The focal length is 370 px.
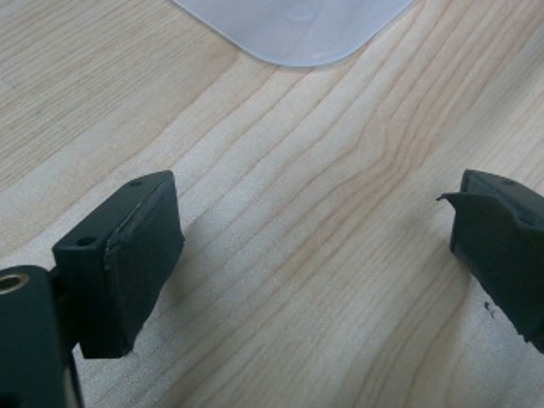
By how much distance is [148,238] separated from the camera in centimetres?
8.1

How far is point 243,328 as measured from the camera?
101mm

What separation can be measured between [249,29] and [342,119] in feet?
0.17

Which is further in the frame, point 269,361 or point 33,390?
point 269,361

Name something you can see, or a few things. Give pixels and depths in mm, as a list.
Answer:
- box (298, 28): 139 mm

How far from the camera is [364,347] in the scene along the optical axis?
0.10 m

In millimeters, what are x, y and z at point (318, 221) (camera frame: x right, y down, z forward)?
(14, 5, 111)

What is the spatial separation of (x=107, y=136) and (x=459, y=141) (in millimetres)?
118

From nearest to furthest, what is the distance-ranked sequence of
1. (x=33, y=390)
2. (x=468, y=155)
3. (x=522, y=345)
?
1. (x=33, y=390)
2. (x=522, y=345)
3. (x=468, y=155)

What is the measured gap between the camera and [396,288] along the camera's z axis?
0.10 m

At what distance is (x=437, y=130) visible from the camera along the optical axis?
0.12 m

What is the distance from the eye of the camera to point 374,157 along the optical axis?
0.12m

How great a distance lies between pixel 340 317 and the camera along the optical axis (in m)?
0.10

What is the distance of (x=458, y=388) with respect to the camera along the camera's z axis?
0.09 meters

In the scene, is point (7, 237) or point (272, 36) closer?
point (7, 237)

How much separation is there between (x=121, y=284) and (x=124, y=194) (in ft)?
0.08

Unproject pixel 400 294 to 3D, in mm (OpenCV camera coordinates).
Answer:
(36, 26, 102)

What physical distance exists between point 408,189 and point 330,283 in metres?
0.04
